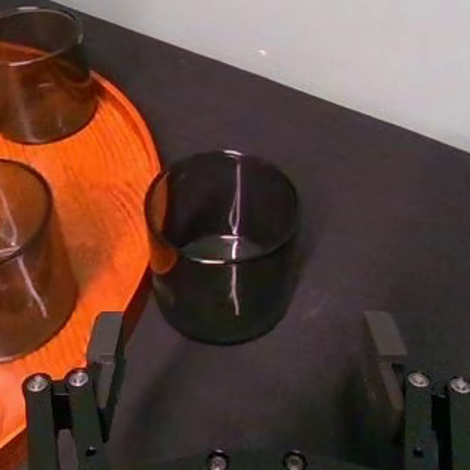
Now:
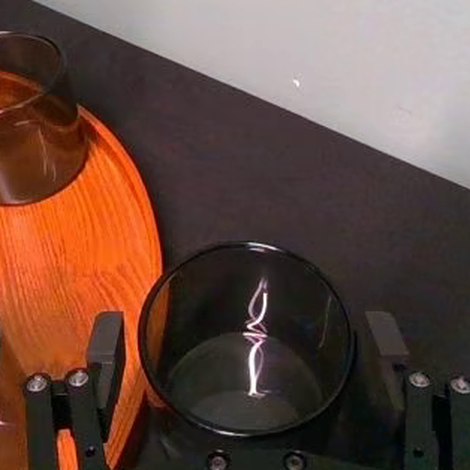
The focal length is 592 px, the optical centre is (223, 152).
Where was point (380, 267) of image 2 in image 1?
[330, 180]
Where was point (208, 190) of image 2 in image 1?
[195, 132]
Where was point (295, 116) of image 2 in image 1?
[264, 79]
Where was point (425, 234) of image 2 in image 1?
[366, 158]
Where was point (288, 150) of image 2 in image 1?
[258, 103]
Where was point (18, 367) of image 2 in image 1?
[54, 246]
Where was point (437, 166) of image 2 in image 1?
[377, 111]
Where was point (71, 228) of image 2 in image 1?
[86, 158]
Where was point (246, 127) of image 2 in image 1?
[224, 88]
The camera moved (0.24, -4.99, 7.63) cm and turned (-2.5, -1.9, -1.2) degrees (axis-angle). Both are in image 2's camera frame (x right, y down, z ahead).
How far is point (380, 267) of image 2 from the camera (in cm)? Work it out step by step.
In image 1: (330, 180)
Lens distortion: small
With the camera's turn undone = (330, 180) rotated by (2.5, 1.9, 1.2) degrees = (350, 157)
Parallax in y = 157 - 267 = -110 px
Pixels from centre = 157 - 152 = 5 px
Depth = (focal length * move down - pixels from centre * move ahead) / parallax = (592 * (-4.99) - 5 * 7.63) / (-110) = (-2954.08 - 38.15) / (-110) = -2992.23 / (-110) = 27.2 cm
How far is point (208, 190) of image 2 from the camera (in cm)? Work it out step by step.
In image 1: (195, 132)
Lens distortion: small
With the camera's turn undone = (195, 132) rotated by (2.5, 1.9, 1.2) degrees = (215, 106)
Parallax in y = 106 - 190 = -84 px
Pixels from centre = 106 - 152 = -46 px
Depth = (focal length * move down - pixels from centre * move ahead) / parallax = (592 * (-4.99) - (-46) * 7.63) / (-84) = (-2954.08 - (-350.98)) / (-84) = -2603.1 / (-84) = 31.0 cm
